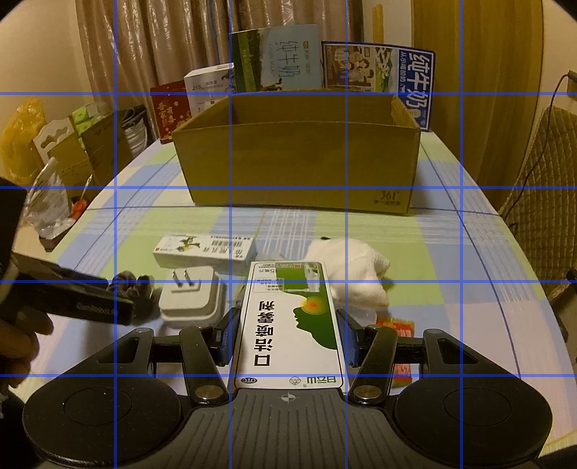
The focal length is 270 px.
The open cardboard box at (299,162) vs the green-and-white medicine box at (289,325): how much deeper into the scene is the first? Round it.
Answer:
0.22 metres
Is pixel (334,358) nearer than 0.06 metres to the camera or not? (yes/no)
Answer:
no
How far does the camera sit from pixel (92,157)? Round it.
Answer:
0.94 metres
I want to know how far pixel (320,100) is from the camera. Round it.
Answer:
0.45 metres
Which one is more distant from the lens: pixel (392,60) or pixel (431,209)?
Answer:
pixel (392,60)
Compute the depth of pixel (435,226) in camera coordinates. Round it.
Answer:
0.33 metres
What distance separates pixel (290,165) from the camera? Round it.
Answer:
0.34 metres
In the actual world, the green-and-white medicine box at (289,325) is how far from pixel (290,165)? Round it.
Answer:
0.26 metres
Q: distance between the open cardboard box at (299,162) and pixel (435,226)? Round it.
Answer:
0.20 metres
